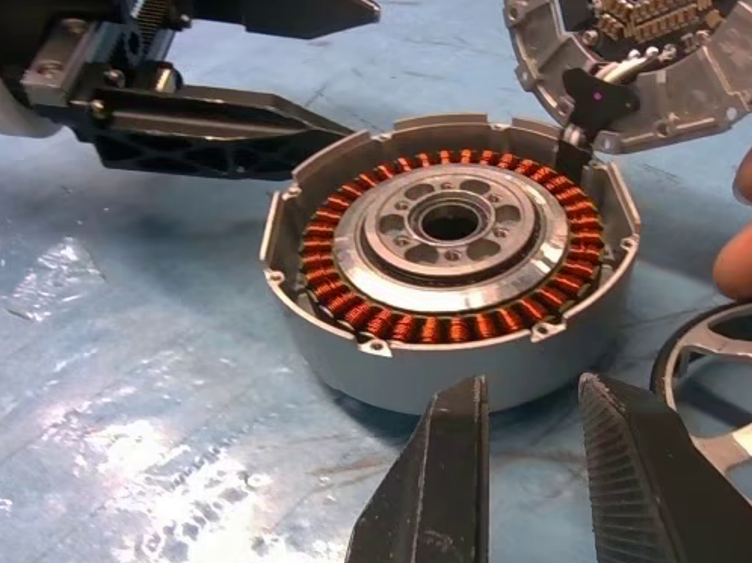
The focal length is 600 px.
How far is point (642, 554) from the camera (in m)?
0.068
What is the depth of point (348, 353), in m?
0.128
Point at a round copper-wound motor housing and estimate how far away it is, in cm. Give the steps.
Location: (432, 257)
Endpoints: (267, 272), (636, 253)
Span in pixels = sqrt((636 - 267)^2 + (272 - 253)^2) = 369 px
Physical span ≈ 8.6 cm
Depth = focal length * physical span / span in pixels = 600 * 8.6 / 369 = 14.0 cm
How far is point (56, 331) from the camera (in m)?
0.179
